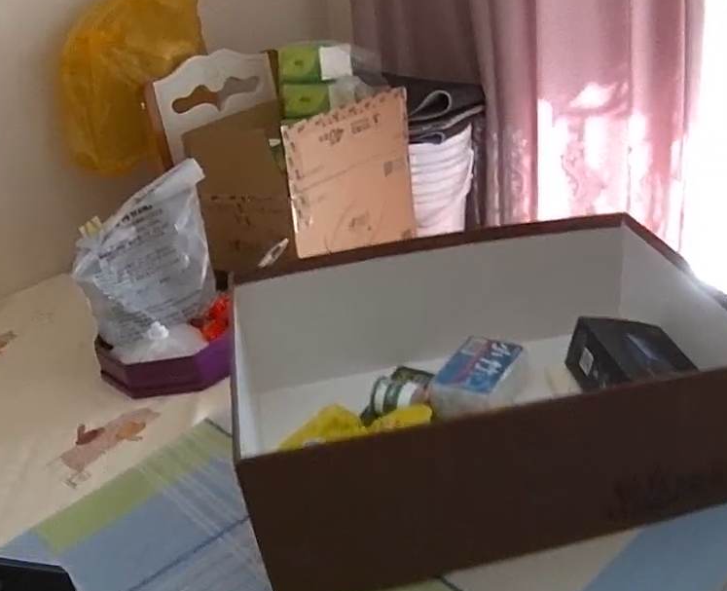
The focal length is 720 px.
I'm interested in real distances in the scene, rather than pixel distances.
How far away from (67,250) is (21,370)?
0.458m

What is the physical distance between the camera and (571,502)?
0.410m

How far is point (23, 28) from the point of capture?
144.4 centimetres

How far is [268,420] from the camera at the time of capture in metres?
0.581

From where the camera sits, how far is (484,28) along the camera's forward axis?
1.528 m

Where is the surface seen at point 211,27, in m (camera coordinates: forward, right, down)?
(1.734, -0.380, -0.687)

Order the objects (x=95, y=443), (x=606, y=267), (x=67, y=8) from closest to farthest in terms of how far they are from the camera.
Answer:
(x=606, y=267)
(x=95, y=443)
(x=67, y=8)

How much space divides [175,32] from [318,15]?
569 mm

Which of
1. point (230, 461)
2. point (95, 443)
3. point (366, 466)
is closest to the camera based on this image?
point (366, 466)

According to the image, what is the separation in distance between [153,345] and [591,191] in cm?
97.8

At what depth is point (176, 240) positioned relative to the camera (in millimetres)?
1208

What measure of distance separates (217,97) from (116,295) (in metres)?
0.526

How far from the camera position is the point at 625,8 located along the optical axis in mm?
1343

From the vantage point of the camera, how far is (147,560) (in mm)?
457

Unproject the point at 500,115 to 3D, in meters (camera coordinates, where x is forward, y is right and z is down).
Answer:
(1.566, 0.295, -0.406)

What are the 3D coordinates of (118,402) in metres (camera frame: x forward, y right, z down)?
(1.138, -0.402, 0.163)

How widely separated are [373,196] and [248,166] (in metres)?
0.254

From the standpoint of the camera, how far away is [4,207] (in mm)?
1538

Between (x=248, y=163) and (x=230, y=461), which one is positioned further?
(x=248, y=163)

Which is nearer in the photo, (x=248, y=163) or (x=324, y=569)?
(x=324, y=569)

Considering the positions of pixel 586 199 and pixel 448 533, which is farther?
pixel 586 199

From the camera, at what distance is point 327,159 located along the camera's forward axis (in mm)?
1260

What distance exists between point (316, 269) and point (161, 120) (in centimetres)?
97.3
